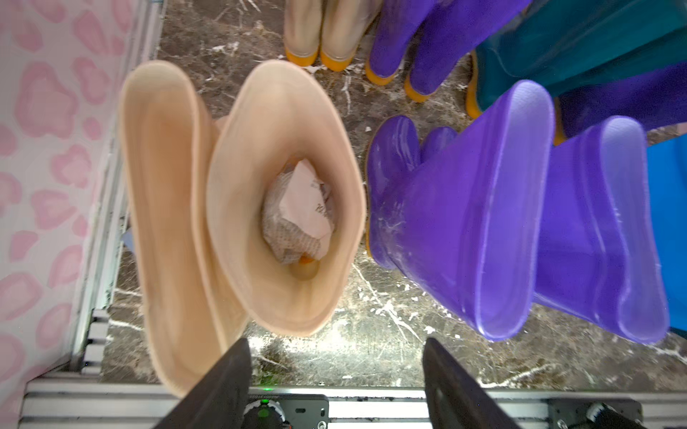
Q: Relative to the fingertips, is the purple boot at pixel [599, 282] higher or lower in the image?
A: higher
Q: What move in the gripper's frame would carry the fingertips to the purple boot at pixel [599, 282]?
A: right by 20.9 cm, down by 4.3 cm and forward by 8.4 cm
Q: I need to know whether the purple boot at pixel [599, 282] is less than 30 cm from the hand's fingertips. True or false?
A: true
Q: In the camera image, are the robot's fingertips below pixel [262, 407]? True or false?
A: false
